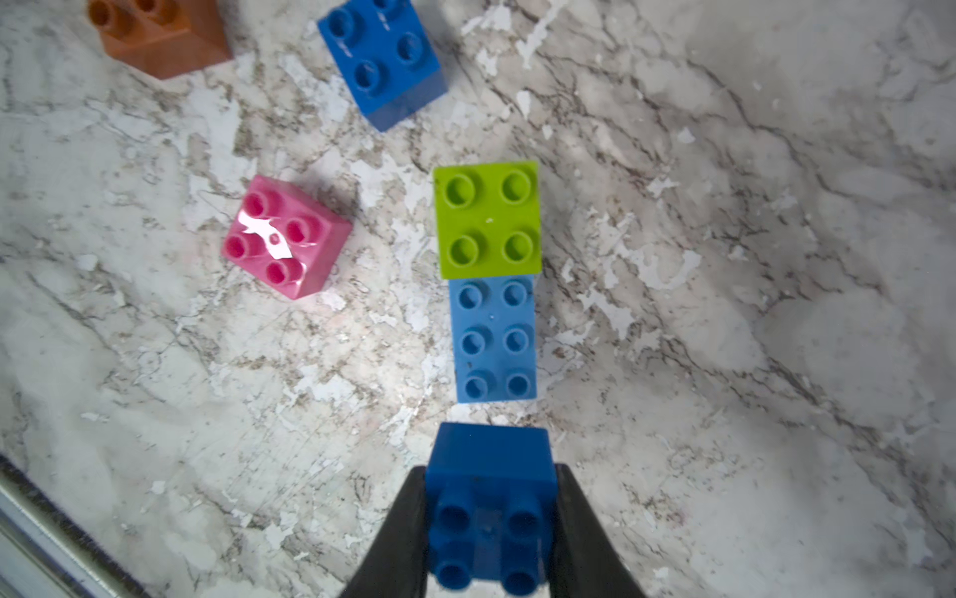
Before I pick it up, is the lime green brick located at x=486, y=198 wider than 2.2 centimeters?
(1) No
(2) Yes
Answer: 2
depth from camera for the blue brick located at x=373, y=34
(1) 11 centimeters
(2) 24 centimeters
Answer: 1
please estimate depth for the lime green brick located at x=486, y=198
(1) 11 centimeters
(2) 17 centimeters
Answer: 1
